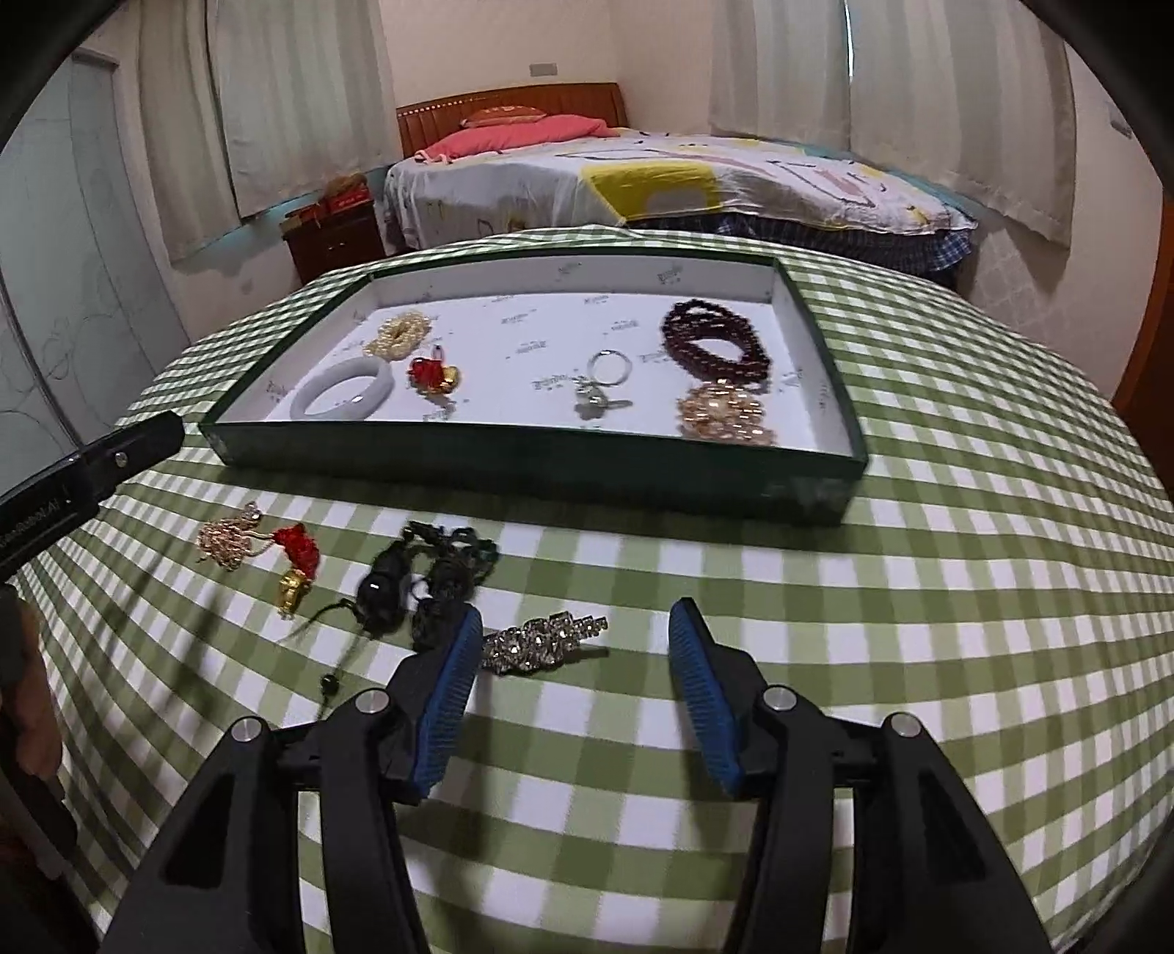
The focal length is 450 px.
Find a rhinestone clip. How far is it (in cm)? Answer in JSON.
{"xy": [544, 637], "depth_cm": 12.8}
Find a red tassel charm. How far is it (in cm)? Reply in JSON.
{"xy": [298, 562], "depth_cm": 15.3}
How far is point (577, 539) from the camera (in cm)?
15.7
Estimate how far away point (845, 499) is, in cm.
13.3
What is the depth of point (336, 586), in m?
0.152
